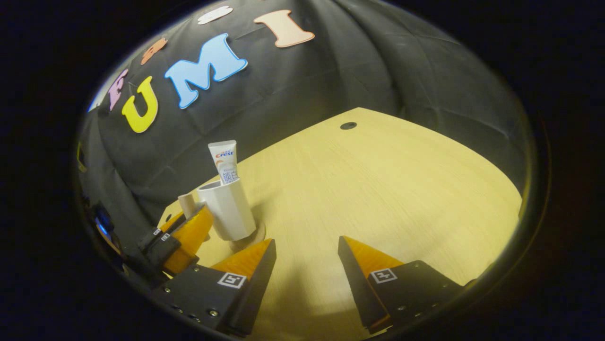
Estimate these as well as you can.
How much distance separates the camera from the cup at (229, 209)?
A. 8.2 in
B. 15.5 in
A
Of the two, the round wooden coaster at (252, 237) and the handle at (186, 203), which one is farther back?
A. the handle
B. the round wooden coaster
B
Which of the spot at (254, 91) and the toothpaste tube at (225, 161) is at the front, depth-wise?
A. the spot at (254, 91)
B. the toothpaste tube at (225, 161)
B
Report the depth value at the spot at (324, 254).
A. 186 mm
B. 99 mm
A
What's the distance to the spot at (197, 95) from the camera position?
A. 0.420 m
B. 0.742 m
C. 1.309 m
A
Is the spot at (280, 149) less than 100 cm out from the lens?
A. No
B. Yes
B
